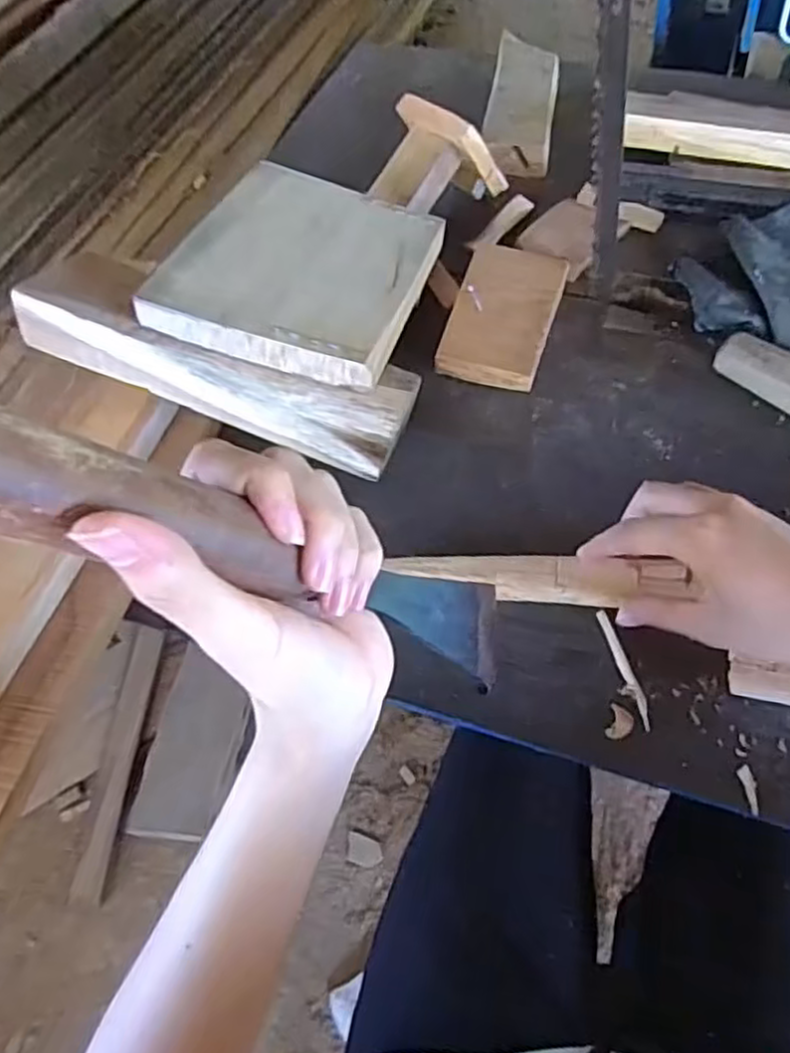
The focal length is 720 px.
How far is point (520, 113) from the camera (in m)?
0.631
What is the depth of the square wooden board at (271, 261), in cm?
47.4
